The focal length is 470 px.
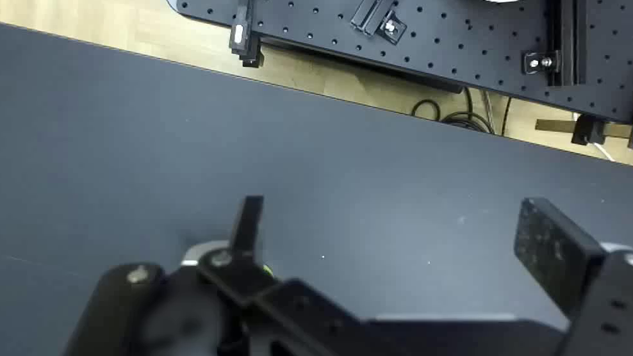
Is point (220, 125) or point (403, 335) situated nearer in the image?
point (403, 335)

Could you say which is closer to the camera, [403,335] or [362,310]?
[403,335]

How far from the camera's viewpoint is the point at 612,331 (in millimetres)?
87

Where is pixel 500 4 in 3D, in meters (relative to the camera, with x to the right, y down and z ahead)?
(0.223, -0.211, 0.568)

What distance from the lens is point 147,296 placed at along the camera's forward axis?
10.1 centimetres

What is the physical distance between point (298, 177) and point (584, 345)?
54.6 centimetres

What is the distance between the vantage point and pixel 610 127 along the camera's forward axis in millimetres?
646

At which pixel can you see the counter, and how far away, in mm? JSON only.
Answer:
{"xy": [406, 235], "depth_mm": 646}

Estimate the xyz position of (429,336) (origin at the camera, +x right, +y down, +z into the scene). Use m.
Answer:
(0.022, 0.031, 0.094)

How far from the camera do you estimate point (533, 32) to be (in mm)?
576

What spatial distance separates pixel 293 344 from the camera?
3.42 inches

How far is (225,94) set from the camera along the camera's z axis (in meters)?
0.595

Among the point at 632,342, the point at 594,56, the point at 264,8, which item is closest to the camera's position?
the point at 632,342

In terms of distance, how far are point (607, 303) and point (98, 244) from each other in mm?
634

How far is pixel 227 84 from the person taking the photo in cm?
59.2

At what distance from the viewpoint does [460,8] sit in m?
0.566

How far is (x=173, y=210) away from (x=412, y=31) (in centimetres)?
38.1

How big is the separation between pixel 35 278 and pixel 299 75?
1021 mm
